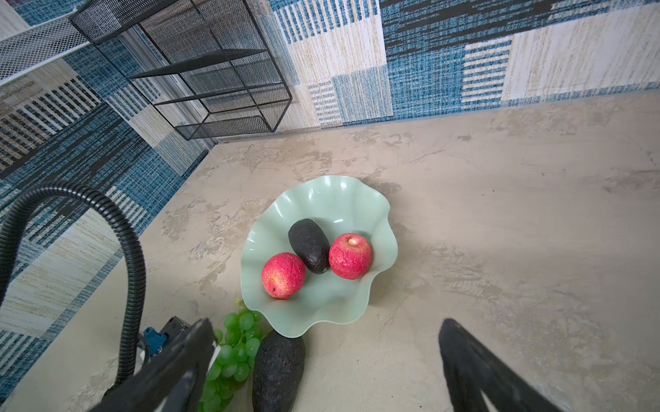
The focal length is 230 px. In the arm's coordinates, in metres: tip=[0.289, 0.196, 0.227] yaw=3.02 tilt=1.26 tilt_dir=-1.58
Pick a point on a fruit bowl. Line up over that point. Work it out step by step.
Fruit bowl: at (347, 208)
Spot straight below the gripper: (394, 401)
Error right in the image ≈ -0.022 m
Error up in the image ≈ 0.227 m
Image right, in the arm's axes = (cos(yaw), sin(yaw)) = (cos(3.02), sin(3.02)) = (-0.993, 0.121)
Image up, in the arm's axes = (-sin(yaw), cos(yaw)) = (-0.121, -0.993)
Move = error right × image right + error up × image up = -0.022 × (-0.993, 0.121) + 0.227 × (-0.121, -0.993) = (-0.006, -0.228) m
Target = tip + move = (0.289, 0.196) + (-0.006, -0.228) = (0.283, -0.032) m
Length of the move = √((-0.006)² + (-0.228)²) = 0.228 m
Lined up already (within 0.02 m)? 0.228 ≥ 0.02, so no
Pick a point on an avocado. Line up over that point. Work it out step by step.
Avocado: at (308, 239)
Spot straight below the gripper: (394, 401)
Error right in the image ≈ -0.079 m
Error up in the image ≈ 0.170 m
Image right, in the arm's axes = (cos(yaw), sin(yaw)) = (cos(3.02), sin(3.02)) = (-0.993, 0.121)
Image up, in the arm's axes = (-sin(yaw), cos(yaw)) = (-0.121, -0.993)
Move = error right × image right + error up × image up = -0.079 × (-0.993, 0.121) + 0.170 × (-0.121, -0.993) = (0.058, -0.178) m
Target = tip + move = (0.289, 0.196) + (0.058, -0.178) = (0.347, 0.018) m
Length of the move = √(0.058² + (-0.178)²) = 0.187 m
Lined up already (within 0.02 m)? 0.187 ≥ 0.02, so no
